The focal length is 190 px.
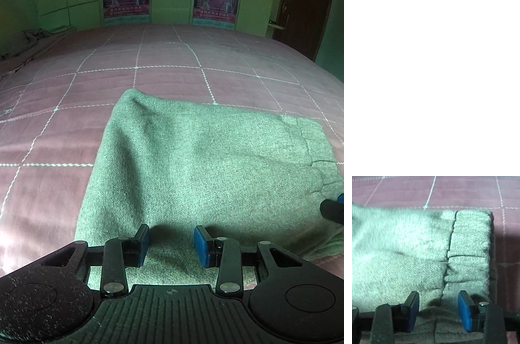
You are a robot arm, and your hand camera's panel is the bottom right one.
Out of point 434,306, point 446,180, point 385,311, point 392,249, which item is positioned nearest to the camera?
point 385,311

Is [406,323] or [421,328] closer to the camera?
[406,323]

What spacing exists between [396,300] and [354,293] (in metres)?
0.06

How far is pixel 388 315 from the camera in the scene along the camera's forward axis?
85 mm

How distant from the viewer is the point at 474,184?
1.386 ft

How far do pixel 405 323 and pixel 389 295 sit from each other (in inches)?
4.23

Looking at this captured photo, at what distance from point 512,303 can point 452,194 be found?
11.04 inches

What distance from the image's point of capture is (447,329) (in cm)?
14.0

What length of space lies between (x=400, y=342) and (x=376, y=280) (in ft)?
0.30

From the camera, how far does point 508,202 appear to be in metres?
0.36

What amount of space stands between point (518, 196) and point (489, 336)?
0.38 meters

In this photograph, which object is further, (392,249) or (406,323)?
(392,249)

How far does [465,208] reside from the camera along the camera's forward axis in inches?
14.24

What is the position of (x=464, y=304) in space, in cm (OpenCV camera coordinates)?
(1.7, 2.7, 11.4)

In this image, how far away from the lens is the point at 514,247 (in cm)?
27.2

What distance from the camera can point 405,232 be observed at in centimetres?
24.8

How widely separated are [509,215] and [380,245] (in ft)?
0.76

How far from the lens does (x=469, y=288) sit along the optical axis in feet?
0.57

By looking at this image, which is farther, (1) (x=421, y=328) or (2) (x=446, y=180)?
(2) (x=446, y=180)

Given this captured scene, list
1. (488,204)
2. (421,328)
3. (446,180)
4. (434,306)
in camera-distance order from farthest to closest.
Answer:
(446,180) > (488,204) > (434,306) > (421,328)

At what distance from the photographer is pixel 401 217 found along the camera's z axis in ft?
0.87

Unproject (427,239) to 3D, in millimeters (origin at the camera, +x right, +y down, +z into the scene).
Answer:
(-10, -24, 226)

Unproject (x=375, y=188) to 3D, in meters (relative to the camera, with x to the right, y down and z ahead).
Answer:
(-0.162, -0.189, 0.474)
